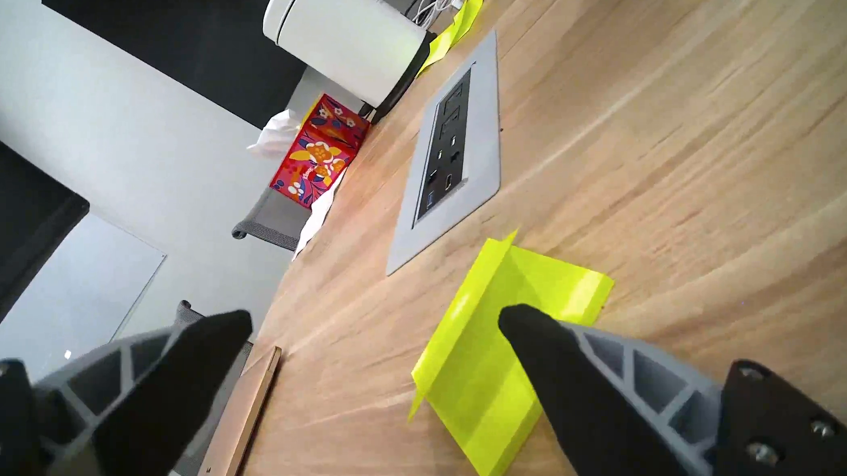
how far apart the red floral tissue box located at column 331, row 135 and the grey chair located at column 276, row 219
300 mm.
